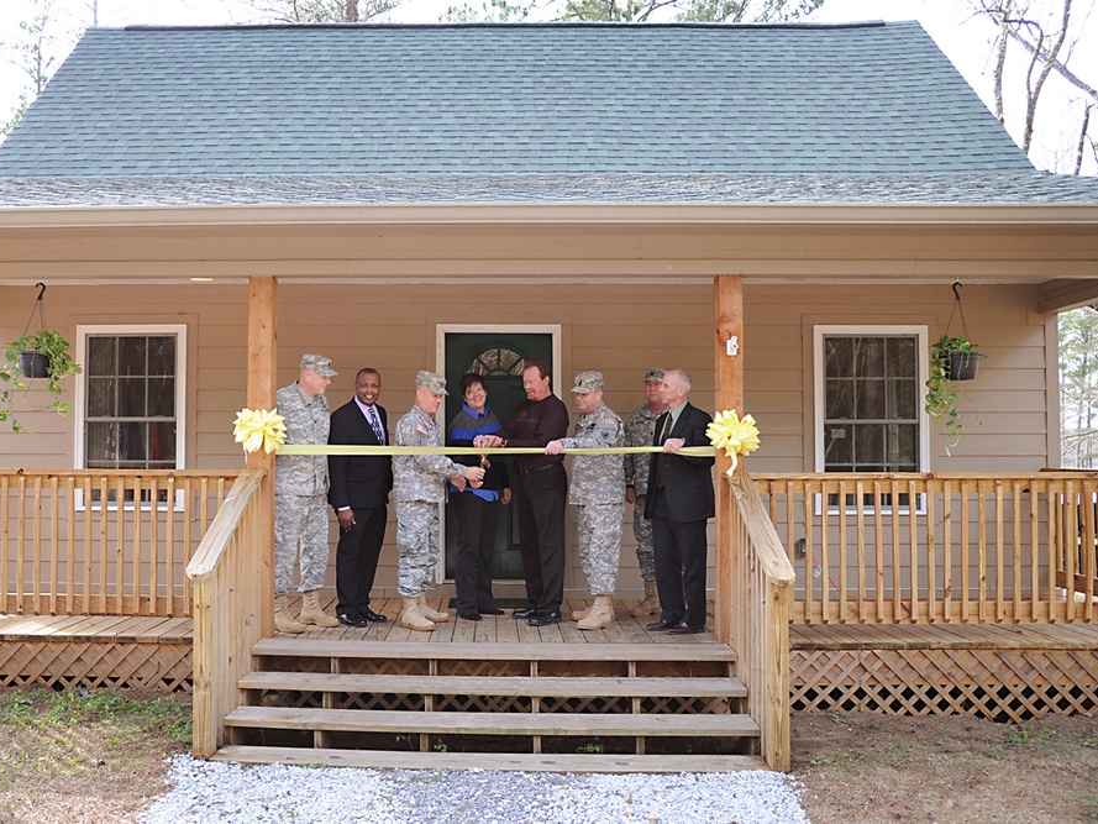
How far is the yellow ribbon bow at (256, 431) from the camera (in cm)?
540.6
